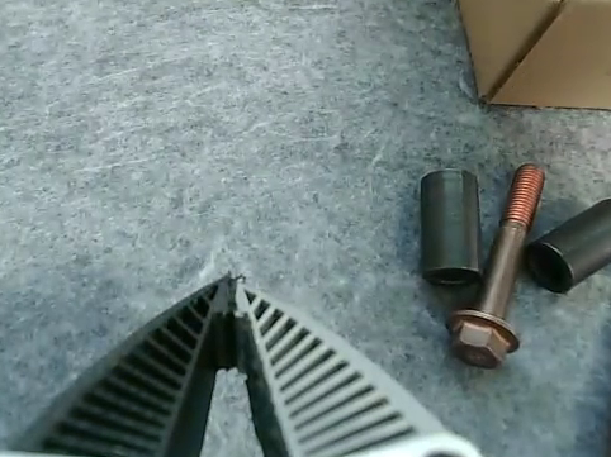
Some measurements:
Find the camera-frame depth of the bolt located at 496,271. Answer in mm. Close to 178 mm.
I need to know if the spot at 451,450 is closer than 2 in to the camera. nope
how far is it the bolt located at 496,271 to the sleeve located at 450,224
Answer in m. About 0.020 m, straight-line.
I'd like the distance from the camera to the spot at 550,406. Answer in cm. It's about 17.2 cm away.
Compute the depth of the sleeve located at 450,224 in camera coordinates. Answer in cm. 17.6 cm from the camera.
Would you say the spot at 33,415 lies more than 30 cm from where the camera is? nope
